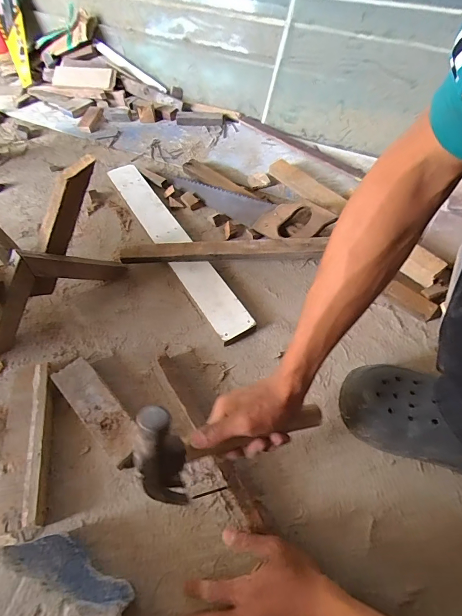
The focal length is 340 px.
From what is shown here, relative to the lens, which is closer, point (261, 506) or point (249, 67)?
point (261, 506)

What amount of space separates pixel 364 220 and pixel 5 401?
0.546 meters

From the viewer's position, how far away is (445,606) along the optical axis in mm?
379

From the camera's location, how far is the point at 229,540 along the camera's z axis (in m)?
0.391

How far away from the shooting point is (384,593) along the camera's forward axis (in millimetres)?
388

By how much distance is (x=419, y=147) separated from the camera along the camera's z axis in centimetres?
28.3

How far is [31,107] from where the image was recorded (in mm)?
920

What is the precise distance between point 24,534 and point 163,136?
84.6 centimetres

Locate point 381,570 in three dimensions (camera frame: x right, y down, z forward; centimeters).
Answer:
(17.7, 30.7, 40.1)

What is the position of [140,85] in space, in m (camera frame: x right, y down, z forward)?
(-0.238, -0.587, 0.904)

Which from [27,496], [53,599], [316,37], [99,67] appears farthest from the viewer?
[99,67]

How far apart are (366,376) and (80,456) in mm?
408

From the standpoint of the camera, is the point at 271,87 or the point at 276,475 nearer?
the point at 276,475

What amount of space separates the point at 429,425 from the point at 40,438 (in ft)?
1.647

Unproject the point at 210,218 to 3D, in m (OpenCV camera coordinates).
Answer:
(-0.044, -0.190, 0.730)

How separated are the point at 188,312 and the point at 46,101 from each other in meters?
0.785

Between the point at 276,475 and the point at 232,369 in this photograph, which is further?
the point at 232,369

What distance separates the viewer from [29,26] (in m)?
0.986

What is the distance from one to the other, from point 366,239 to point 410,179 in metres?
0.058

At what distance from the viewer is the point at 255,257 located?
2.052 feet

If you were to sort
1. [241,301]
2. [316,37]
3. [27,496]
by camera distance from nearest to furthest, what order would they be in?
[27,496] → [241,301] → [316,37]

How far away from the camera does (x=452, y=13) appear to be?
0.714m

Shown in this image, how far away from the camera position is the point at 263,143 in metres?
0.859
